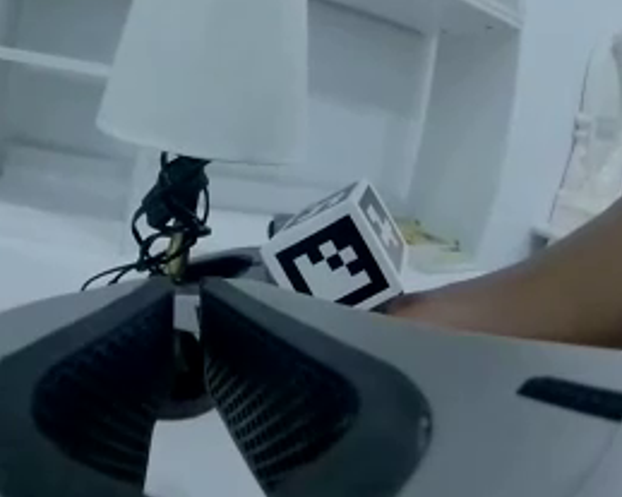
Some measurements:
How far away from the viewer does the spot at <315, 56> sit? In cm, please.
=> Close to 71.6 cm.
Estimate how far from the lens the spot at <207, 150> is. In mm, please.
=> Depth: 192 mm.
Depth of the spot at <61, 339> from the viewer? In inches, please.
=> It's 2.8 in away.
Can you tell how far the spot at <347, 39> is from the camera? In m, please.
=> The camera is 0.735 m from the spot at <347, 39>.
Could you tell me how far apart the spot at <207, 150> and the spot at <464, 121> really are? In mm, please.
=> approx 783 mm
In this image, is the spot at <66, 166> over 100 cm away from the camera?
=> Nope.
